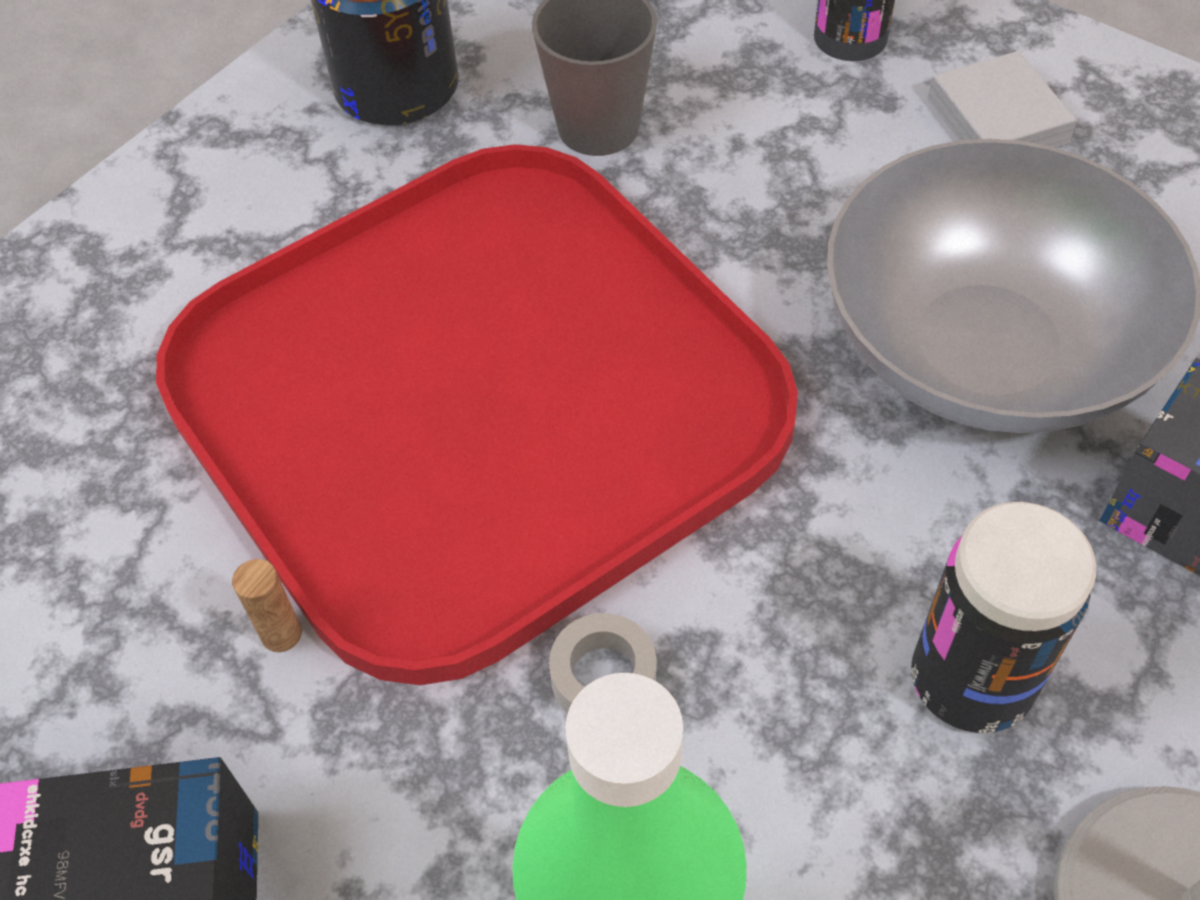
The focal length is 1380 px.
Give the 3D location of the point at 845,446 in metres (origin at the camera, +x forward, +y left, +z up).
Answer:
(0.760, -0.135, 0.002)

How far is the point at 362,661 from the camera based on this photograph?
2.231ft

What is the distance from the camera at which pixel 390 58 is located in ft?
2.820

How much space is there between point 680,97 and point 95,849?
59.1 centimetres

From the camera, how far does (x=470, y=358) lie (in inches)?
31.43

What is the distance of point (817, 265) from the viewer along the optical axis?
0.834 m

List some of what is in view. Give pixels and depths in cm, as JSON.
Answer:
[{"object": "jar", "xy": [1002, 616], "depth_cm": 57.1}, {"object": "cup", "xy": [595, 89], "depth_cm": 83.4}]

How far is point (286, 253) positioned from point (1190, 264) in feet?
1.680

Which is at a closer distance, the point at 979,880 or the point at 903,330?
the point at 979,880

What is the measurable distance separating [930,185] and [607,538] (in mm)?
288

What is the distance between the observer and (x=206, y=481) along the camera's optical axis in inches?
29.91

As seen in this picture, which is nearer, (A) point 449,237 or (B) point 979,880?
(B) point 979,880

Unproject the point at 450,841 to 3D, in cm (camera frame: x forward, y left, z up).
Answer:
(64.4, 7.0, -18.2)

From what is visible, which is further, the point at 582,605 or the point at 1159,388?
the point at 1159,388

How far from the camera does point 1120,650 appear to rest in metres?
0.688

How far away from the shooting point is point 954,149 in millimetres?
799

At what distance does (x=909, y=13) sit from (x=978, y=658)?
21.04 inches

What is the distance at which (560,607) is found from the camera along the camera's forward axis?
2.280 ft
